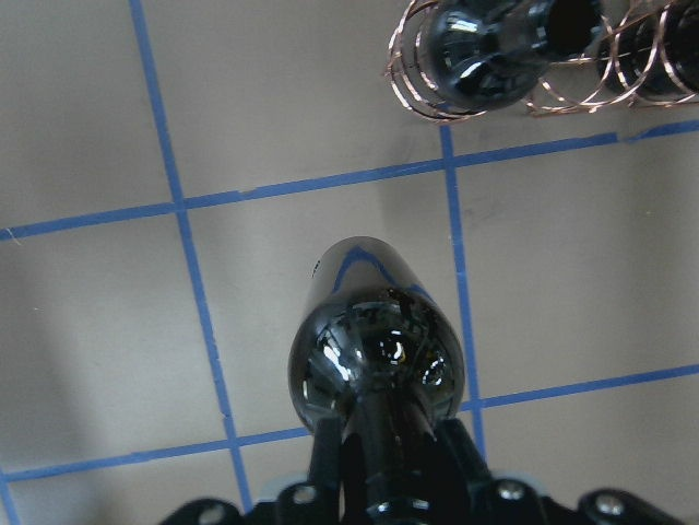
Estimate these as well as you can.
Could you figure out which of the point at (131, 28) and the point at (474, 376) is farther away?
point at (474, 376)
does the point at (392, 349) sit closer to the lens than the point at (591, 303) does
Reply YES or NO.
YES
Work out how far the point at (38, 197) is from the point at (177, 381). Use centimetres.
20.9
